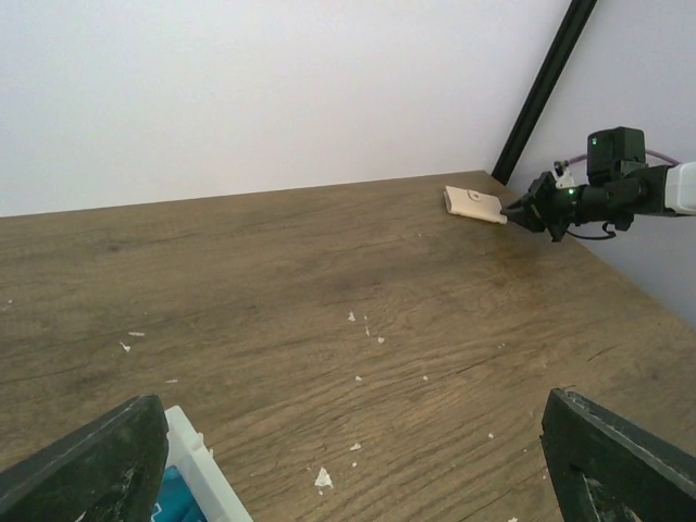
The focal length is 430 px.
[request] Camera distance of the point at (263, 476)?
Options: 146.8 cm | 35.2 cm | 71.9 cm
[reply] 35.2 cm
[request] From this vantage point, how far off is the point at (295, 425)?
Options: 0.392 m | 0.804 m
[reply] 0.392 m
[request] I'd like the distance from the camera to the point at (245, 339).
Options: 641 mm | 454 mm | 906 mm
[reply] 454 mm
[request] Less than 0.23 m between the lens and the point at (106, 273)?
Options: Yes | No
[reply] No
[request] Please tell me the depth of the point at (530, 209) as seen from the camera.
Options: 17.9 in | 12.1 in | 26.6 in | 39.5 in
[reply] 26.6 in
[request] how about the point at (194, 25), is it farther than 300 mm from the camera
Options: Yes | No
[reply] Yes
